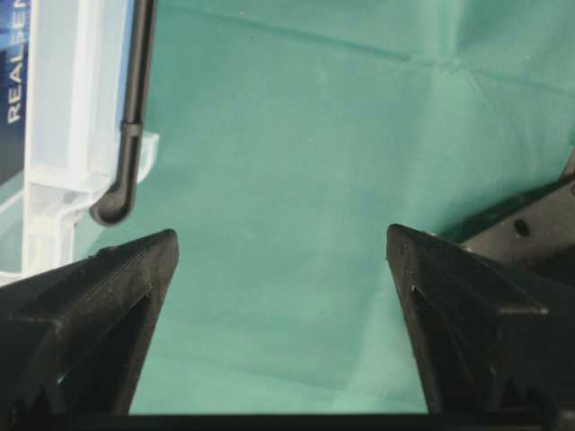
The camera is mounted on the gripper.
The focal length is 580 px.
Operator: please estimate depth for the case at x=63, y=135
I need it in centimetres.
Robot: roughly 19.5 cm
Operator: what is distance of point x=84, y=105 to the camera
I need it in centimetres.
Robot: roughly 19.3 cm
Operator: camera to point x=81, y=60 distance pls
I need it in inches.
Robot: roughly 7.3 in
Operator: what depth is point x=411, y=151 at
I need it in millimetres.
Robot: roughly 361 mm
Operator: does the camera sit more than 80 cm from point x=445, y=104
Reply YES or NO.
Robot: NO
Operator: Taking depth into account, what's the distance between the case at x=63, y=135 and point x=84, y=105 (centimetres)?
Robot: roughly 1.2 cm
